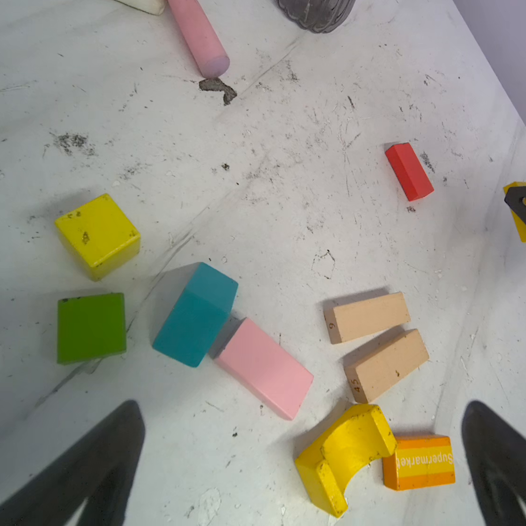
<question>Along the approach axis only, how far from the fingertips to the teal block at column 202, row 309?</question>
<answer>3.5 in</answer>
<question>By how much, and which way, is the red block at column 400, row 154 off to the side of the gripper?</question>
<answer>Right by 4.2 in</answer>
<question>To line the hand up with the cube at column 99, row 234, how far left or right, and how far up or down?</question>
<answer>Left by 4.2 in and up by 0.5 in</answer>
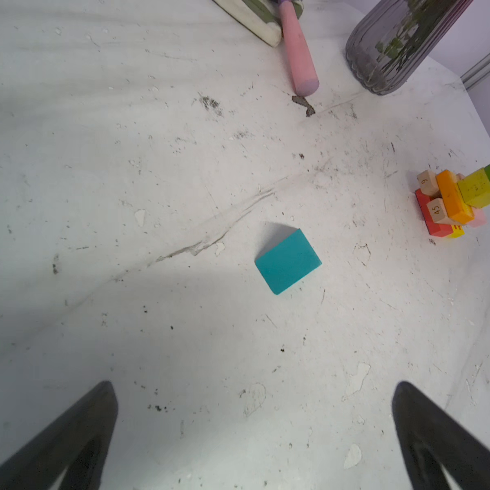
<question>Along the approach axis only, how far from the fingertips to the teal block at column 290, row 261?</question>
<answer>4.4 in</answer>
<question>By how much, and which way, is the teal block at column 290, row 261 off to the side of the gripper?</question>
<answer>Right by 1.0 in</answer>
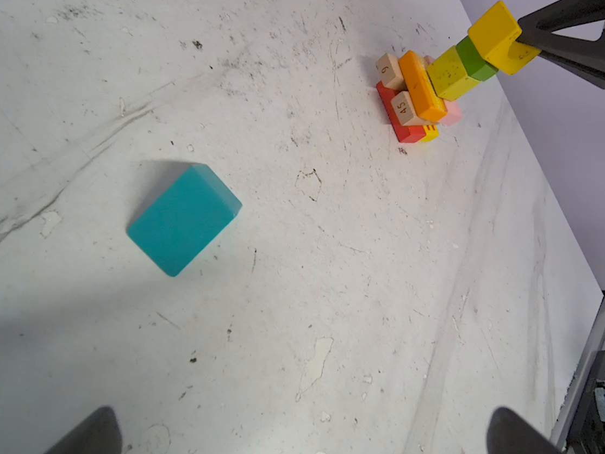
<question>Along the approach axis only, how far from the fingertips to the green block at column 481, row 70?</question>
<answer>10.3 in</answer>
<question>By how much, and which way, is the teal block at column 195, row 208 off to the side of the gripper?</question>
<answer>Left by 1.9 in</answer>
